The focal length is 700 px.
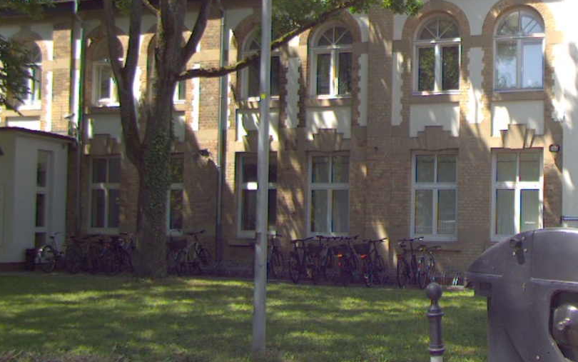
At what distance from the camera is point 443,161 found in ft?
60.1

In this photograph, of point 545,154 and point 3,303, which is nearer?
point 3,303

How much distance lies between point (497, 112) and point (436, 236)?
132 inches

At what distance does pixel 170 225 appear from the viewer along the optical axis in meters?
21.0

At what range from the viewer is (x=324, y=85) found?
19.8 m

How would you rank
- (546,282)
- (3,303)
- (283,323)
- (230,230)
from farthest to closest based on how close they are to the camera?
(230,230) > (3,303) > (283,323) > (546,282)

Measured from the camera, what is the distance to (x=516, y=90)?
55.4 feet

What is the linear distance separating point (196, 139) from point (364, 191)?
5166mm

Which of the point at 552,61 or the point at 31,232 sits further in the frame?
the point at 31,232

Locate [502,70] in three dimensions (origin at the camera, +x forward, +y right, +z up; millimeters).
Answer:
(17689, 5528, 2762)

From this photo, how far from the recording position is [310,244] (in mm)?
18876

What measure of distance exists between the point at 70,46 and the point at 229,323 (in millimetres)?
16209

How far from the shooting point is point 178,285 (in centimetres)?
1224

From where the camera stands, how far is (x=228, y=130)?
65.7 ft

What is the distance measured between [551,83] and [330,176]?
21.1 ft

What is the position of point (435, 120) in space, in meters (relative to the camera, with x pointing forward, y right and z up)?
(17.72, 3.77, 1.50)

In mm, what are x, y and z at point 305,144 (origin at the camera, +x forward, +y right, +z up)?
(19113, 469, 934)

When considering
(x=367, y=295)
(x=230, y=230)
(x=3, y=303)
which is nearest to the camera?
(x=3, y=303)

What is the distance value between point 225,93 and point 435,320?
12.8m

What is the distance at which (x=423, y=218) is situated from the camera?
60.4 feet

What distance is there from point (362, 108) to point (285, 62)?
255 centimetres

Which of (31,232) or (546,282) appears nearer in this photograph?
(546,282)

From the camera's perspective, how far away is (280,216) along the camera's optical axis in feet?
63.2
